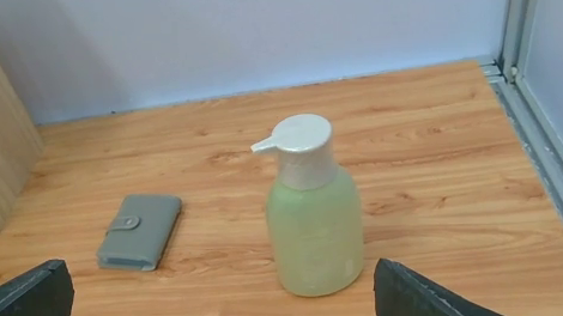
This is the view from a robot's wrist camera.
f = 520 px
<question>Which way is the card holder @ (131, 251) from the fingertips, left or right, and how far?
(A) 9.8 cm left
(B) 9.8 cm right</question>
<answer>(A) 9.8 cm left</answer>
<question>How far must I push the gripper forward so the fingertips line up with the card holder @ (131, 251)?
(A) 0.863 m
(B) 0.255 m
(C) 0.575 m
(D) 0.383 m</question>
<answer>(B) 0.255 m</answer>
